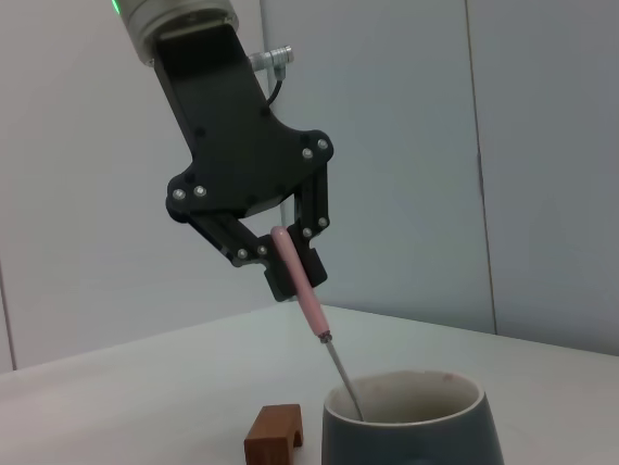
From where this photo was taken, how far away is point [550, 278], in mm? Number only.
694
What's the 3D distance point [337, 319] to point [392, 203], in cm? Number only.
18.0
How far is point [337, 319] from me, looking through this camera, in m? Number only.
0.909
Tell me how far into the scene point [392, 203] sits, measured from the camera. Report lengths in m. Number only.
0.863
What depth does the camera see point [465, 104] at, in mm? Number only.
746
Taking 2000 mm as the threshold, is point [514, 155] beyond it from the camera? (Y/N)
N
